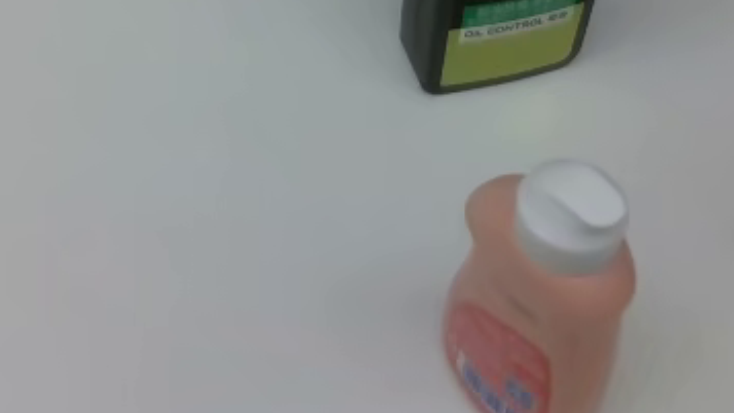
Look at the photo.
### How far is the pink white-capped bottle at (537, 319) displaced sideways from the gripper fingers? Answer in a sentence.
The side-to-side move that centers the gripper on the pink white-capped bottle at (537, 319) is 6.7 cm to the right.

### How far ahead of your fingertips is the pink white-capped bottle at (537, 319), counting only the way the gripper faces? Answer in a sentence.
Moving straight along its axis, the tool tip reaches the level of the pink white-capped bottle at (537, 319) after 21.6 cm.

